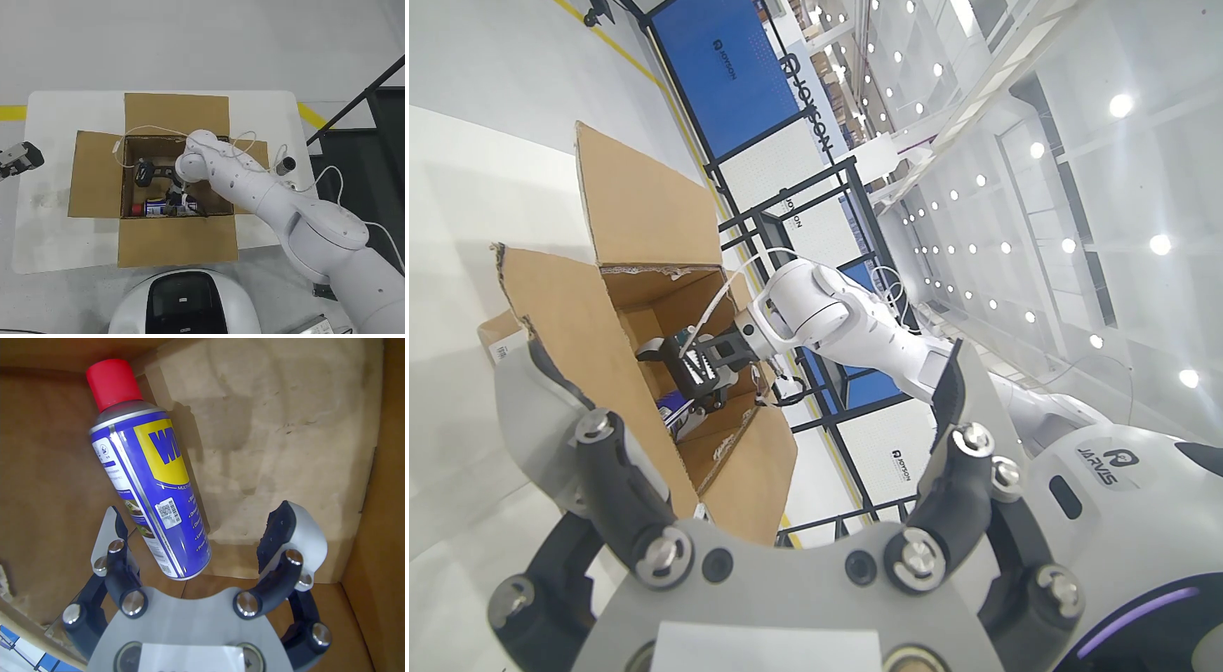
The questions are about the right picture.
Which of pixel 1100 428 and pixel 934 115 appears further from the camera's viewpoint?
pixel 934 115

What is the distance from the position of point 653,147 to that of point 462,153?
235.1cm

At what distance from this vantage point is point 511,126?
1132 millimetres

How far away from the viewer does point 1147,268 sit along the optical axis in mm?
4015

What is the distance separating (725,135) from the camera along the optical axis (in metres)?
3.02

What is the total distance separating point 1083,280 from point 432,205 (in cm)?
596.9

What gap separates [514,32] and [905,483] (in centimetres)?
441.2

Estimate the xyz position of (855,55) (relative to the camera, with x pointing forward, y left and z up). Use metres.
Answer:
(5.120, -0.643, 4.448)

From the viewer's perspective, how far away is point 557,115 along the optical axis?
140.2cm

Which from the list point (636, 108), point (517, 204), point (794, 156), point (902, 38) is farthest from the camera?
point (902, 38)

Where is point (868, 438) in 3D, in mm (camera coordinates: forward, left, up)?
(3548, -540, -1070)

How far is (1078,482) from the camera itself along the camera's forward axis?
41.2 centimetres

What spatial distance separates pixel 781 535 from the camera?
1.85 m

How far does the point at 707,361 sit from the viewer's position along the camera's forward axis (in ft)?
1.14

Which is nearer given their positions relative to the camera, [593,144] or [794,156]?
[593,144]

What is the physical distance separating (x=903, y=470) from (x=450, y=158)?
12.705 ft

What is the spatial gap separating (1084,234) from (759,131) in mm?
4319

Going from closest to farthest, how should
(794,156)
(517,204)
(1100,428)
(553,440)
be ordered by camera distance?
(553,440) < (517,204) < (1100,428) < (794,156)

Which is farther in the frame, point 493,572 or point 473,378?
point 473,378

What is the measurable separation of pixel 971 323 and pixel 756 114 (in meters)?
5.10

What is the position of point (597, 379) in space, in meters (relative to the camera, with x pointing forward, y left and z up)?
(0.219, 0.150, -0.030)

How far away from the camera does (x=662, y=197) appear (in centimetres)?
38.4

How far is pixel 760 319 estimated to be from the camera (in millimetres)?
421
